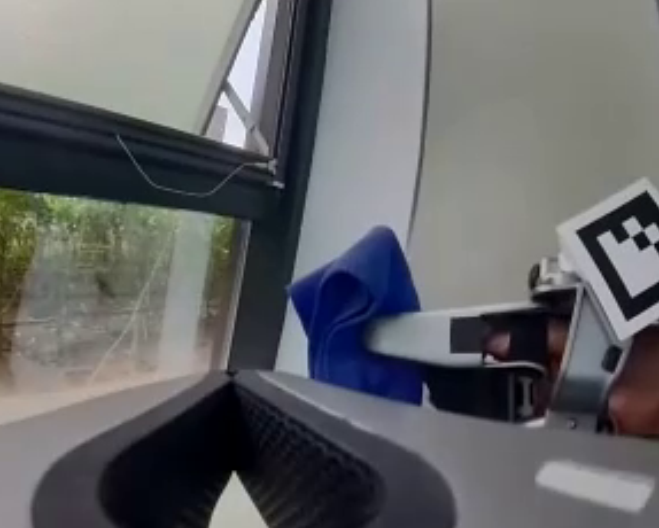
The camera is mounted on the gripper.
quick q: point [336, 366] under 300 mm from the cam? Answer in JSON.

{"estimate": true}

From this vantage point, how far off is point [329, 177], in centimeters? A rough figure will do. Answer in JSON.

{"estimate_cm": 74}

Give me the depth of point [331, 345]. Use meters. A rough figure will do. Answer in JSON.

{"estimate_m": 0.22}

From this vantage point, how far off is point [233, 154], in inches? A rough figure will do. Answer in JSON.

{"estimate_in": 25}

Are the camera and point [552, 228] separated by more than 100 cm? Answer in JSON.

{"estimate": false}

